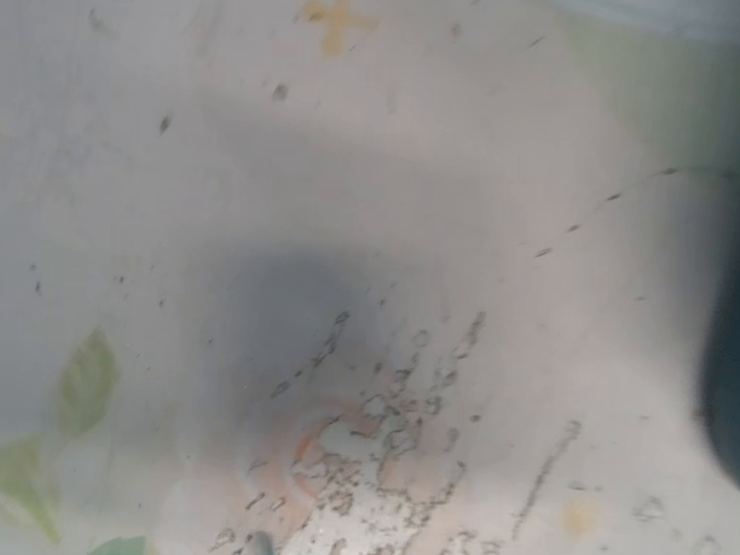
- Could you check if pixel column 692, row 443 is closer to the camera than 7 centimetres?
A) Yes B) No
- B
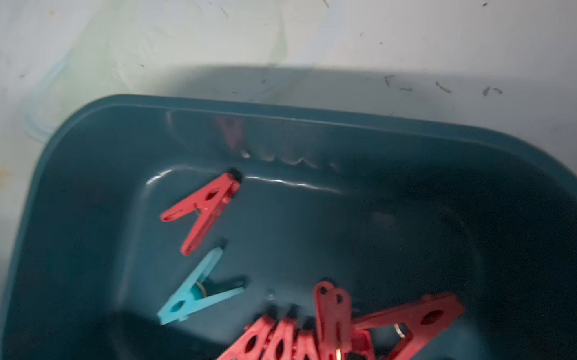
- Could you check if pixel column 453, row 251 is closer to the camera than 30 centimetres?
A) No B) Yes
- B
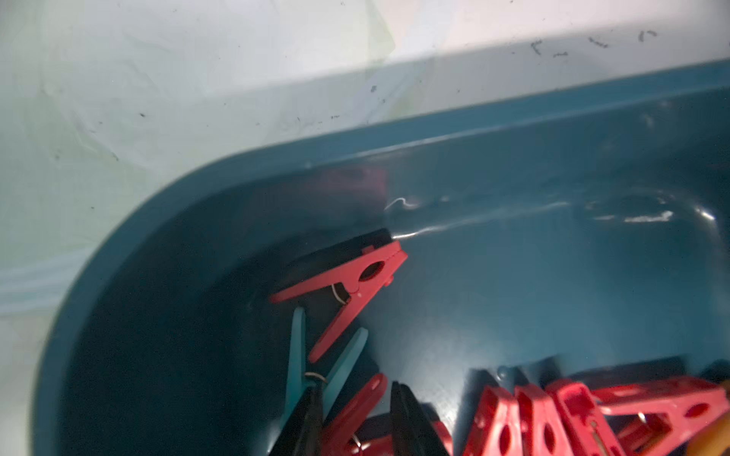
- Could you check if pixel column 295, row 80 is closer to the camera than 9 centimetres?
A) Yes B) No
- B
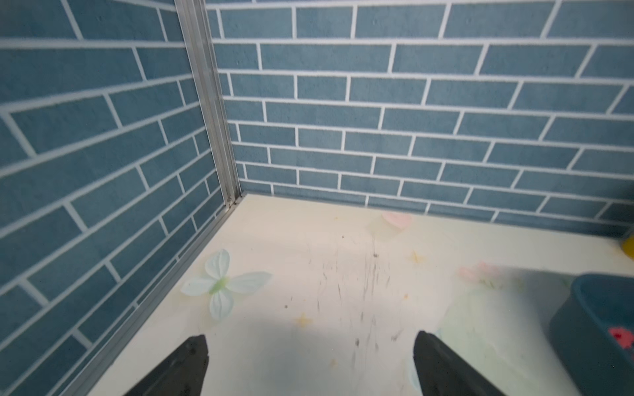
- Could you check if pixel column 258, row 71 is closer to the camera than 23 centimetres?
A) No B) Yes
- A
